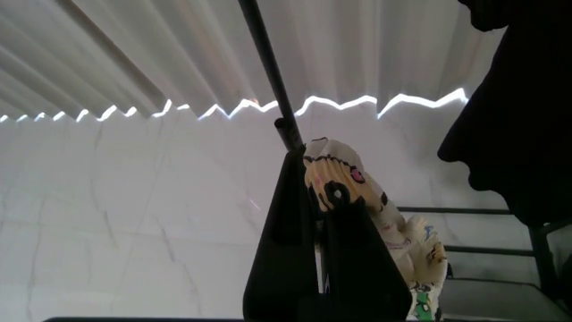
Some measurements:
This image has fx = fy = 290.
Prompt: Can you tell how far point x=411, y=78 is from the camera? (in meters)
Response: 1.32

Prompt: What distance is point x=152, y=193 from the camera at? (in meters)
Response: 1.45

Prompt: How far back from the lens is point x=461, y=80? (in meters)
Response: 1.27

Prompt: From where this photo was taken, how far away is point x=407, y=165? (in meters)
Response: 1.21

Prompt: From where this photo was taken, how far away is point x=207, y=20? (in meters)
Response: 1.15

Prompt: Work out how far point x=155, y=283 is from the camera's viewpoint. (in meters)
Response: 1.25

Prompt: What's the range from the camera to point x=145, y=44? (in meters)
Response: 1.25

